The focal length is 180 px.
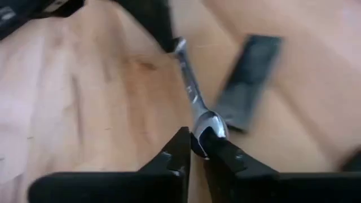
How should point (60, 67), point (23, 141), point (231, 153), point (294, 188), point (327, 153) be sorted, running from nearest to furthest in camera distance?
point (294, 188), point (231, 153), point (327, 153), point (23, 141), point (60, 67)

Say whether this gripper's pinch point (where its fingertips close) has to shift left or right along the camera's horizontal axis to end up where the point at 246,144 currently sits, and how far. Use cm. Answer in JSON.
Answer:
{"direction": "right", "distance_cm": 2.9}

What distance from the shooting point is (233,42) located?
150 mm

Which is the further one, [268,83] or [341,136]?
[268,83]

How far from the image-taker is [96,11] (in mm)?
276

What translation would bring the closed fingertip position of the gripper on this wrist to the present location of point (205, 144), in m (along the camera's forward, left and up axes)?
(-0.018, -0.002, -0.002)

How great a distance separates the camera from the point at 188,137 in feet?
0.286

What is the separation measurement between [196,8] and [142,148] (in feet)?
0.487

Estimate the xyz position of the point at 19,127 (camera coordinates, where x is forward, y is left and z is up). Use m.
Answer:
(0.210, 0.189, -0.028)

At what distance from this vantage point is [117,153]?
0.471 ft

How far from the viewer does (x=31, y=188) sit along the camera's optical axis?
0.035 meters

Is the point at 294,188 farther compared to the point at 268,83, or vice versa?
the point at 268,83

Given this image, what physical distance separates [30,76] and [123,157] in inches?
8.89

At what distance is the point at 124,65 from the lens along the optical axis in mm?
190

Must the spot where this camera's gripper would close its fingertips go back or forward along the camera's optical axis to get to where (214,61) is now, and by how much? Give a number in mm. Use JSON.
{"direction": "forward", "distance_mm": 38}

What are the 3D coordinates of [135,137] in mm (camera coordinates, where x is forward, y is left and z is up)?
(144, 37, -27)

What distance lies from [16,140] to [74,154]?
0.097 metres

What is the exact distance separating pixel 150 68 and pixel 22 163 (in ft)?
0.523

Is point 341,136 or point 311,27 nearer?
point 341,136

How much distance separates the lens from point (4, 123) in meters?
0.227

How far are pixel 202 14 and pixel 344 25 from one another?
11.1 centimetres

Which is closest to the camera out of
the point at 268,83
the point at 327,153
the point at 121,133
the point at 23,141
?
the point at 327,153

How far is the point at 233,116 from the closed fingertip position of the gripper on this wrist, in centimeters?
2.8

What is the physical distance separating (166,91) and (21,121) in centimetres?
19.2

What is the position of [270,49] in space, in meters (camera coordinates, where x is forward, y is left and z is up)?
(0.133, -0.065, 0.040)

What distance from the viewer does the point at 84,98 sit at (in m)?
0.190

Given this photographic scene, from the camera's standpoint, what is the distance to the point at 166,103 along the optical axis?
147 mm
